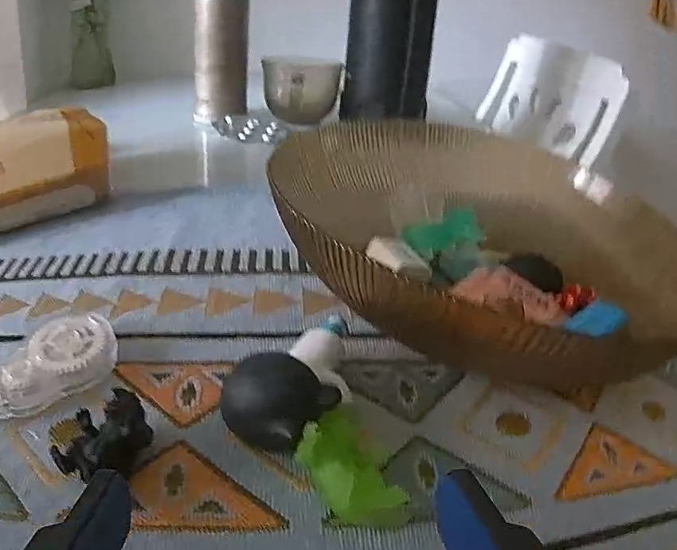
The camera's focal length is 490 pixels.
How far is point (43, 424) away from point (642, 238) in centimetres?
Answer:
~35.7 centimeters
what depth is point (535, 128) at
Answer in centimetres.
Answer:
~75.8 centimeters
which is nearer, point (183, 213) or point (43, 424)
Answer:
point (43, 424)
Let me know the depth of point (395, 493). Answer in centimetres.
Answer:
~15.3 centimeters
